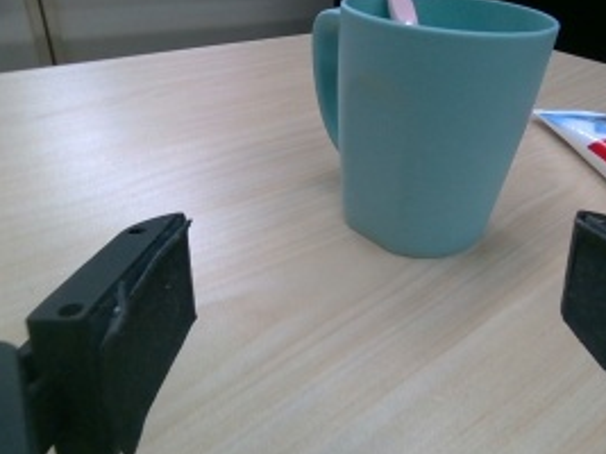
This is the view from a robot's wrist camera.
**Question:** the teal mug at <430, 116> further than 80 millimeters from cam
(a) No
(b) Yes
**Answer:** b

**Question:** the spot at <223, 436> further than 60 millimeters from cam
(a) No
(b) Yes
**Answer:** b

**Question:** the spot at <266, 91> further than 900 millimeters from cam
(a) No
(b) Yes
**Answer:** a

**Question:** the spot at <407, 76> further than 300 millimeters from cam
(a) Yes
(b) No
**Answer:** b

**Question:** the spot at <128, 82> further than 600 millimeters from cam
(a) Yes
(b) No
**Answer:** b

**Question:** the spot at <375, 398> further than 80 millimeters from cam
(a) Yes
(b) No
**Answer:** a

